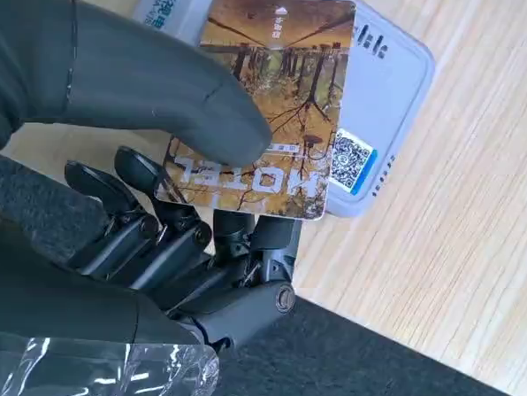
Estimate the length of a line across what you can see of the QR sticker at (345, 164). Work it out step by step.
Actual span ≈ 2.1 cm
Endpoints: (336, 182), (360, 140)
Span in pixels = √((360 - 336)² + (182 - 140)²) = 48 px
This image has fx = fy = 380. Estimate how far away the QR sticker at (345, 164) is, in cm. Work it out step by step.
Distance = focal length × actual span / span in pixels = 380 × 2.1 / 48 = 16.6 cm
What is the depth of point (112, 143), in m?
0.185
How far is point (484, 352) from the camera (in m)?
0.235
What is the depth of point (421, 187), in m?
0.211
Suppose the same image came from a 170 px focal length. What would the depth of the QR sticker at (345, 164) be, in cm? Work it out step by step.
Distance = focal length × actual span / span in pixels = 170 × 2.1 / 48 = 7.4 cm
